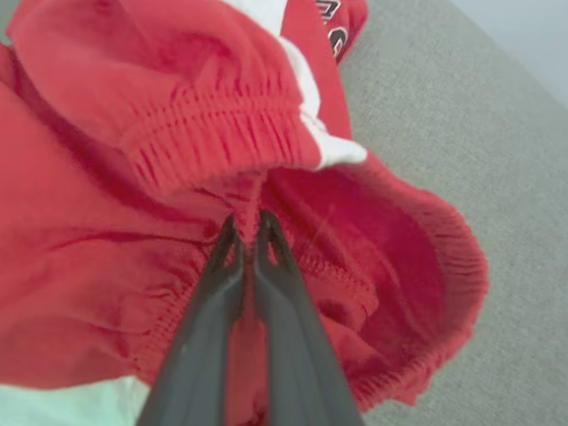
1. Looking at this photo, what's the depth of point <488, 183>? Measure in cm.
21.7 centimeters.
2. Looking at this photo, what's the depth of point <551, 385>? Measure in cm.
18.4 centimeters.
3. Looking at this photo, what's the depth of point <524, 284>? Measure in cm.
19.9 centimeters.
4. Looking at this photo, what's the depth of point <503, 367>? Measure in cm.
17.6 centimeters.
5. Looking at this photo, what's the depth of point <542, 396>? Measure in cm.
18.0 centimeters.
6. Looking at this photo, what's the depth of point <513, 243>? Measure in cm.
20.7 centimeters.
